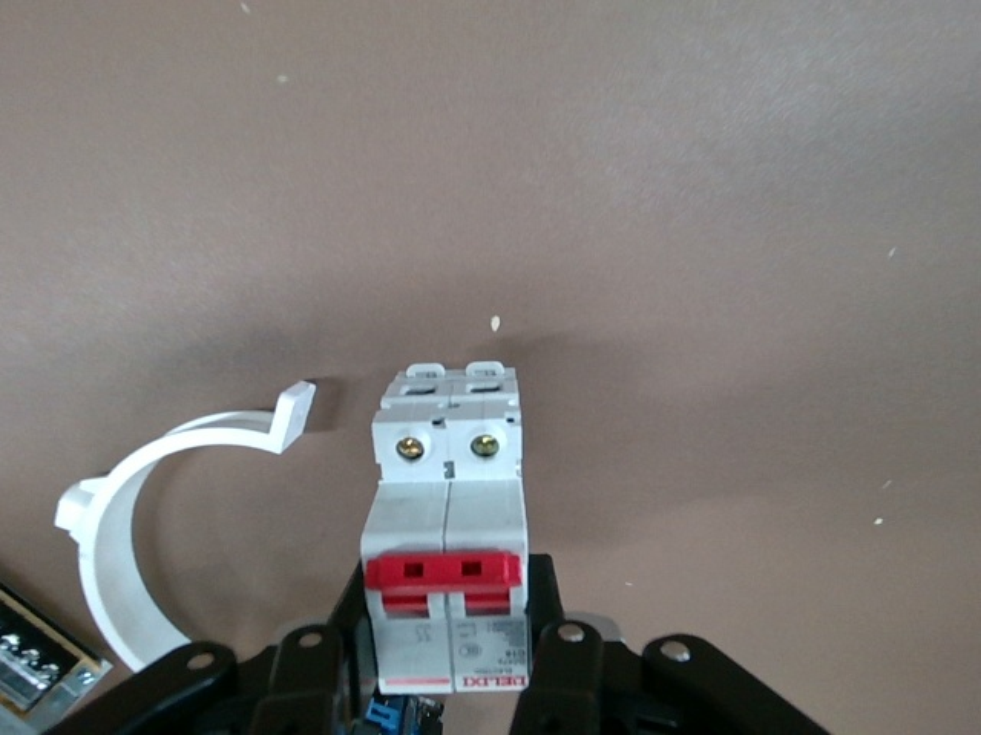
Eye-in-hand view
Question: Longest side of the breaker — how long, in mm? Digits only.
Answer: 87

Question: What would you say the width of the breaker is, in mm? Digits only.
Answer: 36

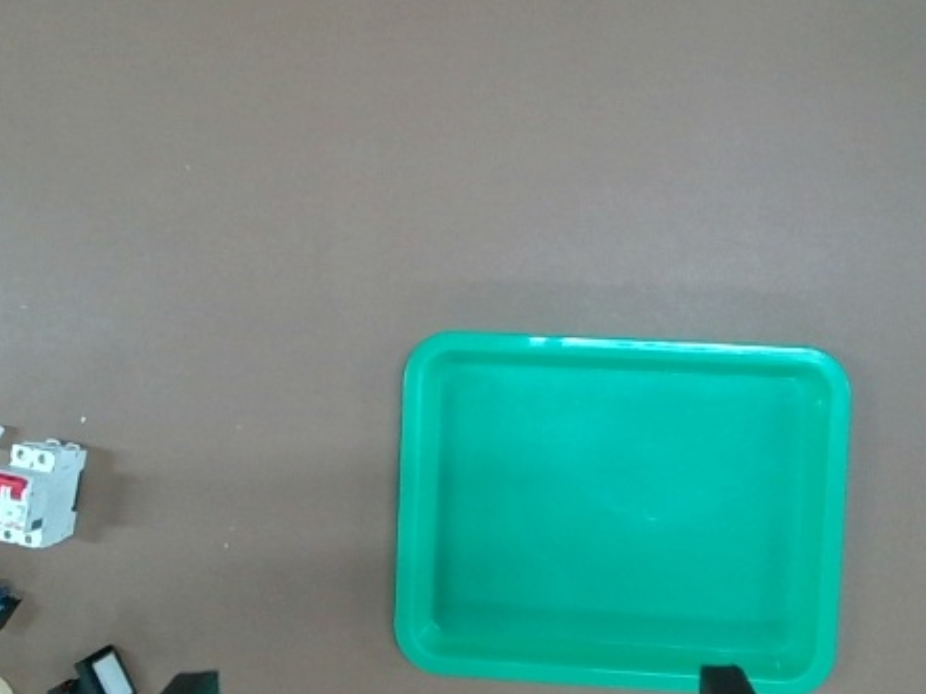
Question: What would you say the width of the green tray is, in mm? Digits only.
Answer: 334

